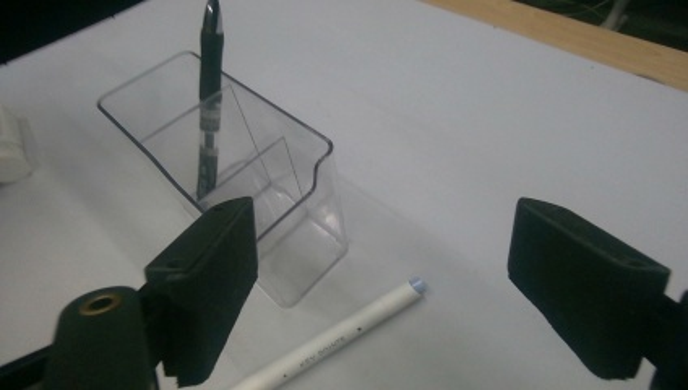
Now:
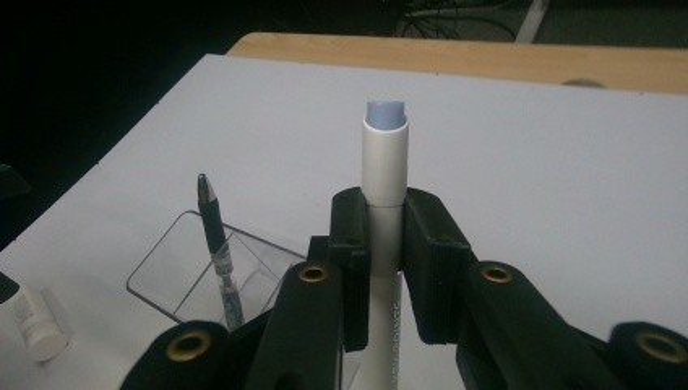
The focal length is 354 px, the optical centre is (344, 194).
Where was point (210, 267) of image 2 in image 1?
[195, 111]
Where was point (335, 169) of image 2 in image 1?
[356, 88]
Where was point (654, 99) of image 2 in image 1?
out of view
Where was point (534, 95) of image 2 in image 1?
[592, 74]
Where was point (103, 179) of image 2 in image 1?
[113, 33]
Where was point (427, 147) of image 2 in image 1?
[461, 92]
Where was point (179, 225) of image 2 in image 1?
[174, 64]
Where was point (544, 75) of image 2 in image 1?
[607, 61]
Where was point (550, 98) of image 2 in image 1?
[608, 81]
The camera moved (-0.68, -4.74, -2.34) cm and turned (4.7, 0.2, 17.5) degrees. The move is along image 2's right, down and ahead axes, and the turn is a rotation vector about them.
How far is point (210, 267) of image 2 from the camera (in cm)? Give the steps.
Match in image 1: (195, 111)
Lens distortion: small
With the camera's turn undone = (195, 111) rotated by (-4.7, -0.2, -17.5) degrees = (182, 189)
Shift in y = 189 - 267 = -78 px
Pixels from centre = 189 - 194 = -5 px
Depth = (focal length · move down - pixels from centre · move ahead) / shift = (354 · (-4.74) - (-5) · (-2.34)) / (-78) = (-1677.96 - 11.7) / (-78) = -1689.66 / (-78) = 21.7 cm
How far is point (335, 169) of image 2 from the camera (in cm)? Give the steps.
Match in image 1: (356, 88)
Lens distortion: small
With the camera's turn undone = (356, 88) rotated by (-4.7, -0.2, -17.5) degrees = (327, 120)
Shift in y = 120 - 169 = -49 px
Pixels from centre = 120 - 194 = -74 px
Depth = (focal length · move down - pixels from centre · move ahead) / shift = (354 · (-4.74) - (-74) · (-2.34)) / (-49) = (-1677.96 - 173.16) / (-49) = -1851.12 / (-49) = 37.8 cm
